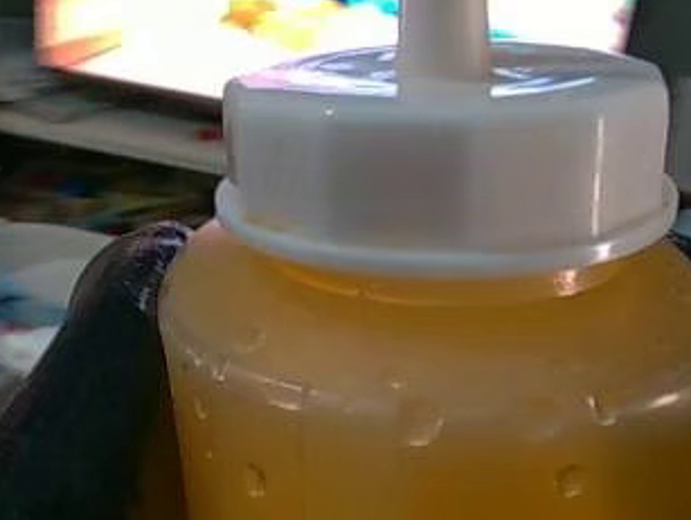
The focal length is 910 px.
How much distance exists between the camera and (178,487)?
7.4 cm

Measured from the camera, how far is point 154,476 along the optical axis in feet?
0.22

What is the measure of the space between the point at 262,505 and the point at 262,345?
0.038ft

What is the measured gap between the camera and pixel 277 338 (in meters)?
0.06

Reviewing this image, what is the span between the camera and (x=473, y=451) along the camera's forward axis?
5.8 cm

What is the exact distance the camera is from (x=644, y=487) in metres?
0.06

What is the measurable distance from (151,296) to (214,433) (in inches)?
0.56

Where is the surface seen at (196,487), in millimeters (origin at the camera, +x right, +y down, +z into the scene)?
(-11, 17, 69)

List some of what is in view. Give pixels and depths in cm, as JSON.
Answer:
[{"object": "upright orange squeeze bottle", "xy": [449, 446], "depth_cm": 5.8}]

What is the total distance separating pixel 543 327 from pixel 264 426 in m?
0.02

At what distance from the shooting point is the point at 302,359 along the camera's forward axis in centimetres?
6.1

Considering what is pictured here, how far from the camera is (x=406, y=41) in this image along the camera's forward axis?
0.07 meters

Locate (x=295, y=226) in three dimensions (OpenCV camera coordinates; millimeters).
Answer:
(-3, -2, 62)

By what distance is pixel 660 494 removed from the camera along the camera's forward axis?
0.208 feet

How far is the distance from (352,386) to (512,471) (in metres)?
0.01
